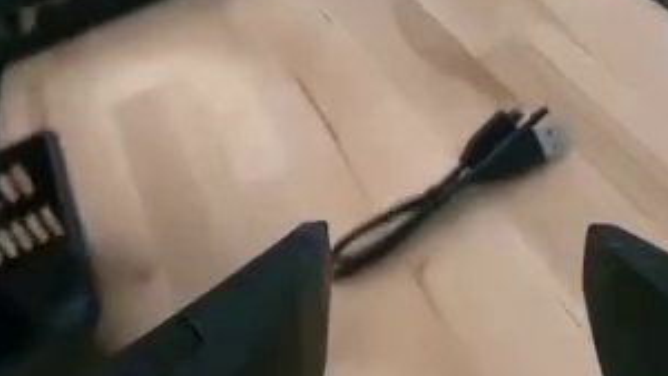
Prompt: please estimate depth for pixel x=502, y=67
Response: 13.7 inches

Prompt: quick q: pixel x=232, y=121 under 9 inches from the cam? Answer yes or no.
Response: no

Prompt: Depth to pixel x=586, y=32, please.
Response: 13.8 inches

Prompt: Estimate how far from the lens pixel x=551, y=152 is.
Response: 11.9 inches

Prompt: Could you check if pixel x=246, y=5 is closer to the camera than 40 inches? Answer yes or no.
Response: yes

